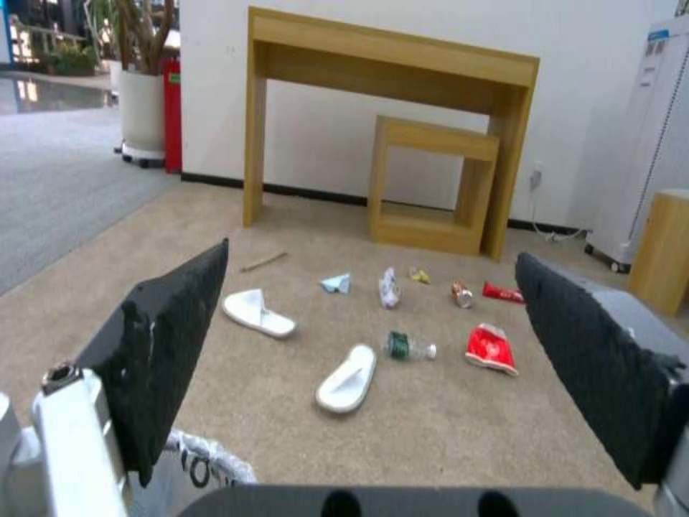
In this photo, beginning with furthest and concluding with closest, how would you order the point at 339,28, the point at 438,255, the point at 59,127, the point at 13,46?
1. the point at 13,46
2. the point at 59,127
3. the point at 438,255
4. the point at 339,28

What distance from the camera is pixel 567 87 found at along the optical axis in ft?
7.099

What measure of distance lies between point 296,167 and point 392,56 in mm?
880

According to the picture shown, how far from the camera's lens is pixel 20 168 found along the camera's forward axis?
1940mm

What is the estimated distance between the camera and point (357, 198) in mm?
2266

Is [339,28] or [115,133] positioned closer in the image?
[339,28]

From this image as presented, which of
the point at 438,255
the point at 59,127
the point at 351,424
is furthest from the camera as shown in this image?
the point at 59,127

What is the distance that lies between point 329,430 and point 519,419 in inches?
19.05

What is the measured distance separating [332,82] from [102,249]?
1230mm

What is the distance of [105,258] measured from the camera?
4.035ft

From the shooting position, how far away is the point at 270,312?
1.067 metres

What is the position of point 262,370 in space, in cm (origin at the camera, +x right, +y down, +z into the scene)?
(-21.4, 20.6, 88.4)

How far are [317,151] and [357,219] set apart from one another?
44.9 cm

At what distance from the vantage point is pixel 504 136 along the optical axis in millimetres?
1752

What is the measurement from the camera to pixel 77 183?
1.873 m

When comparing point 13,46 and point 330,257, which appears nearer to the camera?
point 330,257

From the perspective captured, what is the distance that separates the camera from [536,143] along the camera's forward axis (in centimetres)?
224.1

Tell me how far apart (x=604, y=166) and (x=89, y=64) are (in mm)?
7414

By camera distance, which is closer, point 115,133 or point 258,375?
point 258,375

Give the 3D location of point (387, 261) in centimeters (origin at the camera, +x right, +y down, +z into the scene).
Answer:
(18.3, -0.1, 157.8)

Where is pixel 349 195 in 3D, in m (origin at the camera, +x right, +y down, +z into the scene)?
(0.017, -0.322, 2.260)

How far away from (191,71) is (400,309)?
1.662m

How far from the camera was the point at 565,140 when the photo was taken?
2.245 m
